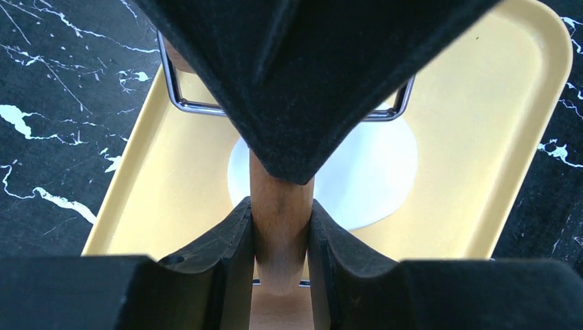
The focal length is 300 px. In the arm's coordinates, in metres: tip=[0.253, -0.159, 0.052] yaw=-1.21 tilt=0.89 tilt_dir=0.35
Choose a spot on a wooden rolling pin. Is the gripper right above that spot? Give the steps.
Wooden rolling pin: at (282, 199)
Going straight down, the gripper lands at: (281, 203)
Error right in the picture ≈ 0.001 m
Error up in the picture ≈ 0.005 m
Picture right, in the arm's axes = (cos(yaw), sin(yaw)) = (cos(-1.21), sin(-1.21)) = (0.353, -0.936)
Picture up, in the arm's axes = (-sin(yaw), cos(yaw)) = (0.936, 0.353)
Move = error right × picture right + error up × picture up = 0.001 × (0.353, -0.936) + 0.005 × (0.936, 0.353) = (0.005, 0.001) m
Goal = tip + move = (0.253, -0.159) + (0.005, 0.001) = (0.258, -0.158) m
Length of the move = √(0.005² + 0.001²) = 0.005 m
Lined up (within 0.02 m)? 0.005 < 0.02, so yes
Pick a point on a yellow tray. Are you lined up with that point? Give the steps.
Yellow tray: at (489, 87)
Going straight down, the gripper lands at: (281, 203)
Error right in the picture ≈ 0.128 m
Error up in the picture ≈ 0.068 m
Picture right, in the arm's axes = (cos(yaw), sin(yaw)) = (cos(-1.21), sin(-1.21)) = (0.353, -0.936)
Picture up, in the arm's axes = (-sin(yaw), cos(yaw)) = (0.936, 0.353)
Move = error right × picture right + error up × picture up = 0.128 × (0.353, -0.936) + 0.068 × (0.936, 0.353) = (0.109, -0.096) m
Goal = tip + move = (0.253, -0.159) + (0.109, -0.096) = (0.362, -0.255) m
Length of the move = √(0.109² + (-0.096)²) = 0.145 m
Lined up (within 0.02 m)? 0.145 ≥ 0.02, so no
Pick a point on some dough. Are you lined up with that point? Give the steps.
Dough: at (365, 177)
Going straight down, the gripper lands at: (281, 203)
Error right in the picture ≈ 0.050 m
Error up in the picture ≈ 0.012 m
Picture right, in the arm's axes = (cos(yaw), sin(yaw)) = (cos(-1.21), sin(-1.21)) = (0.353, -0.936)
Picture up, in the arm's axes = (-sin(yaw), cos(yaw)) = (0.936, 0.353)
Move = error right × picture right + error up × picture up = 0.050 × (0.353, -0.936) + 0.012 × (0.936, 0.353) = (0.029, -0.043) m
Goal = tip + move = (0.253, -0.159) + (0.029, -0.043) = (0.282, -0.202) m
Length of the move = √(0.029² + (-0.043)²) = 0.052 m
Lined up (within 0.02 m)? 0.052 ≥ 0.02, so no
